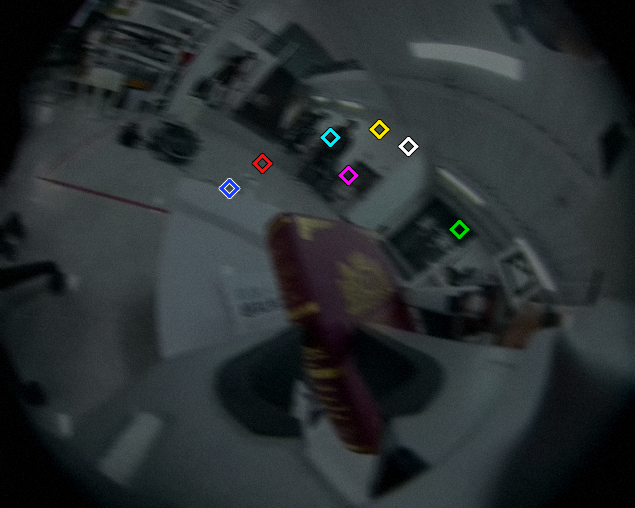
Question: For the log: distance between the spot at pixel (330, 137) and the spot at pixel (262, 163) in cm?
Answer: about 126 centimetres

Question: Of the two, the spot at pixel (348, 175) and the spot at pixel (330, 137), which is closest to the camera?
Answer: the spot at pixel (330, 137)

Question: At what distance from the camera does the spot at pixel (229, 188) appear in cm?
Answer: about 108 centimetres

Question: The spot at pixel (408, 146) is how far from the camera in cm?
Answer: about 259 centimetres

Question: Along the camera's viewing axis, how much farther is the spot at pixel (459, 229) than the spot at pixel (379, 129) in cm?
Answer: about 68 centimetres

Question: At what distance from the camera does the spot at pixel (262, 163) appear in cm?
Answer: about 209 centimetres

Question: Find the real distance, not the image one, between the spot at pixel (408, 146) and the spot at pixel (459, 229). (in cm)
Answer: about 306 centimetres

